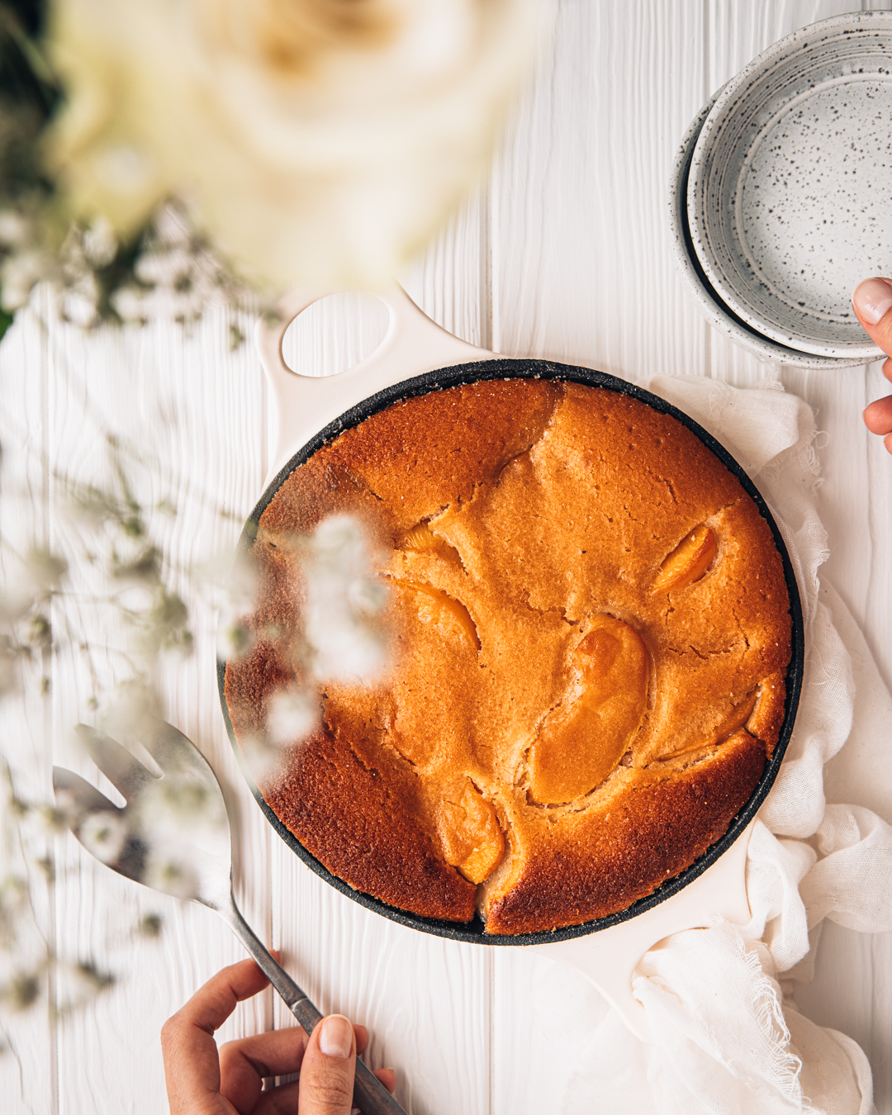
For a two-finger grasp, how wide is the cast iron skillet seen at <793, 671> in cm?
25.2 cm

i wonder if the peach slice seen at <593, 714> is wider than 4.3 cm
no

wondering how long the peach slice seen at <593, 714> is
(Unit: cm)
8.0 cm

Let me know the depth of the peach slice seen at <593, 714>. (Unit: cm)
46.9 cm

